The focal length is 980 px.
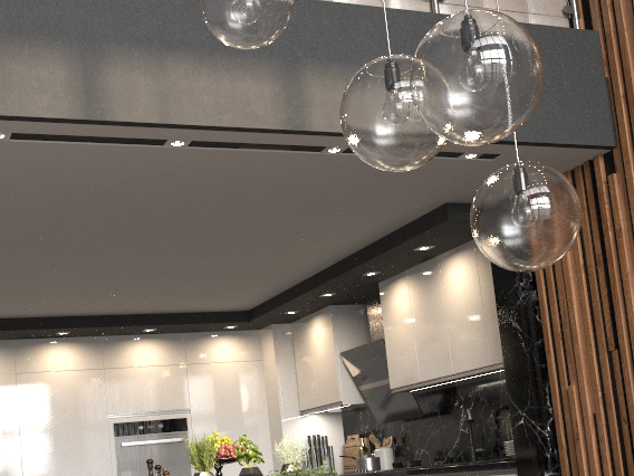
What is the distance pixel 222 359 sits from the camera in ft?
28.9

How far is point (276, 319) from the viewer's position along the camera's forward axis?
8.51m

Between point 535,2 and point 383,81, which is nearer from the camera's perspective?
point 383,81

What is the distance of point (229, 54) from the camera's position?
4.17 metres

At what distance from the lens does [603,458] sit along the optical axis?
16.2 ft

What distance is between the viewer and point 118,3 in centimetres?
403

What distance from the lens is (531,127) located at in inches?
187

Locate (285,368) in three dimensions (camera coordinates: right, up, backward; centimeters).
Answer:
(-29, -117, -871)

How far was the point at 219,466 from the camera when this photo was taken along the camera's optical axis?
19.1 feet

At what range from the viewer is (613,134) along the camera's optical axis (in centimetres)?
495

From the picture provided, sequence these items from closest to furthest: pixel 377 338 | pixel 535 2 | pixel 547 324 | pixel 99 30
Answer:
1. pixel 99 30
2. pixel 535 2
3. pixel 547 324
4. pixel 377 338

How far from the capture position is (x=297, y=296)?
757 centimetres

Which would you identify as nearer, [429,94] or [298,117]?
[429,94]

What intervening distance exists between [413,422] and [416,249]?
193 cm

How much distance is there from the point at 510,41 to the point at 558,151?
3.31m

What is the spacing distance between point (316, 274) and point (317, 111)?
10.1 feet

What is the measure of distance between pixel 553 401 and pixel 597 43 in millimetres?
1883

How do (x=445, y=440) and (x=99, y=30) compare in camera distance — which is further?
(x=445, y=440)

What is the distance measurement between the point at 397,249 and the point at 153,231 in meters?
1.60

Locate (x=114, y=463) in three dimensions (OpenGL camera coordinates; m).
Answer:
(-1.73, -1.91, -8.16)

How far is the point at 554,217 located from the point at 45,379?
6.78 meters

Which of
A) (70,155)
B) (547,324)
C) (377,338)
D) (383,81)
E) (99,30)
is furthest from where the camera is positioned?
(377,338)

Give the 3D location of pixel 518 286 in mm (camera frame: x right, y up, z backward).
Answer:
(1123, -274, -5465)
